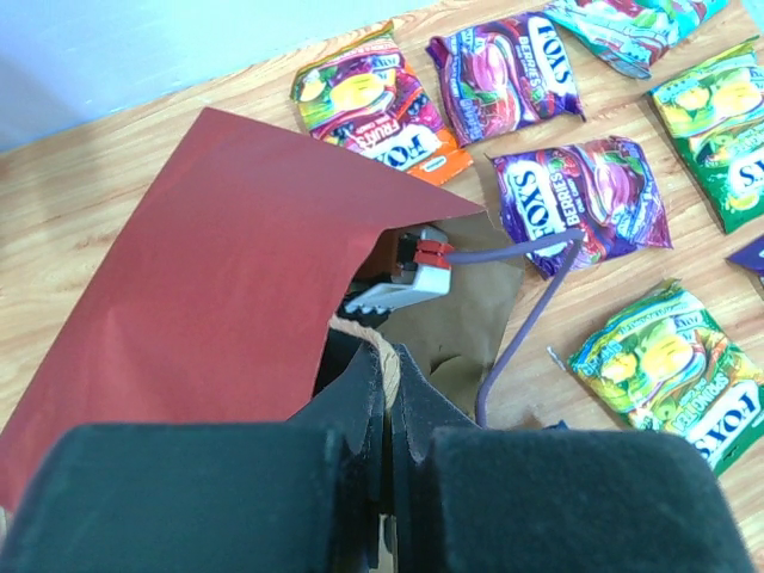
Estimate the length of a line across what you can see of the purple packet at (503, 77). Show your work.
Actual span ≈ 13.2 cm
Opposite edges: (443, 95), (567, 60)
Span in the image = sqrt((567 - 443)^2 + (95 - 60)^2) = 129 px
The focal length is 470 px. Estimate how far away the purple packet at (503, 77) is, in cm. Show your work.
Distance = focal length * actual span / span in the image = 470 * 13.2 / 129 = 48.1 cm
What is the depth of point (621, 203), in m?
0.439
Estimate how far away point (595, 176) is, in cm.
44.0
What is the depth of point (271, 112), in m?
0.491
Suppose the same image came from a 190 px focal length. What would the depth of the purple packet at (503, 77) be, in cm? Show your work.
Distance = focal length * actual span / span in the image = 190 * 13.2 / 129 = 19.4 cm
